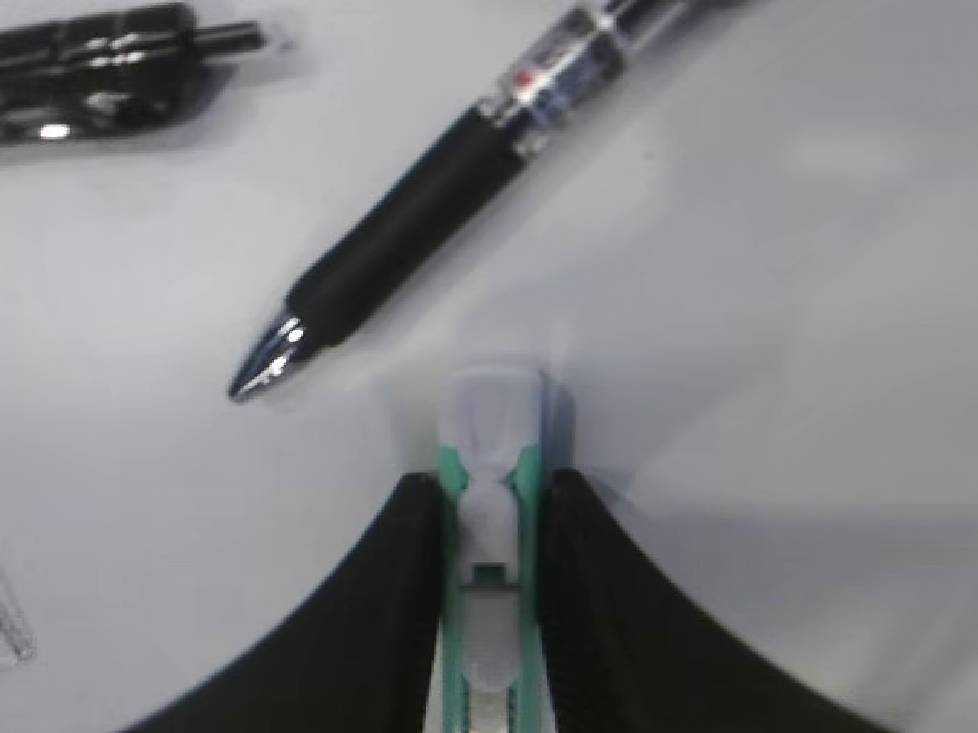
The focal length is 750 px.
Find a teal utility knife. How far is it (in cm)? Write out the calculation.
Position in the image: (491, 457)
Endpoints: (445, 548), (537, 548)
Apparent size = 537 - 445 = 92 px
Real size ~ 1.3 cm
Depth = focal length * real size / apparent size = 750 * 1.3 / 92 = 10.6 cm
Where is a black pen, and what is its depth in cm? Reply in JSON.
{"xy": [586, 52], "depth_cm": 10.0}
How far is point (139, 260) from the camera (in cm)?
11.4
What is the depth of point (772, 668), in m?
0.069
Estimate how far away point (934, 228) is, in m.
0.115
